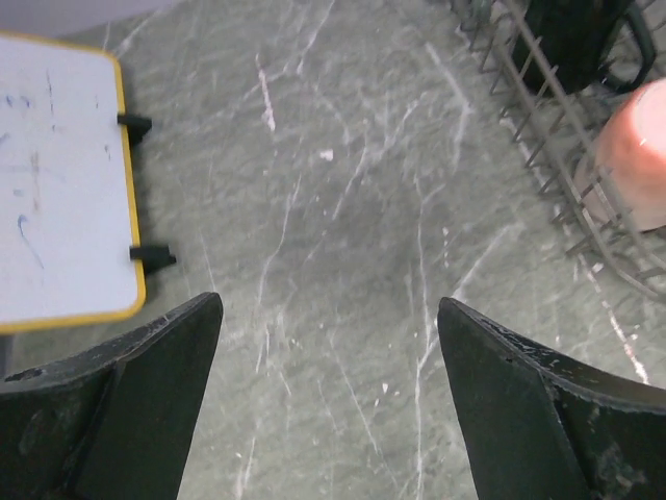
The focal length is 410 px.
1. For the slowest grab of the pale pink cup at (x=632, y=140), should the gripper parked at the right or left edge of the picture be used?
A. left
B. right
A
2. Using the usual image convention with the origin at the top-left corner, which has a greater row index: the pale pink cup at (x=632, y=140) or the black cup at (x=579, y=30)?
A. the black cup
B. the pale pink cup
B
3. A crop window starts centred on the image; to move it farther from the black cup at (x=579, y=30), should it slide left or right?
A. left
B. right
A
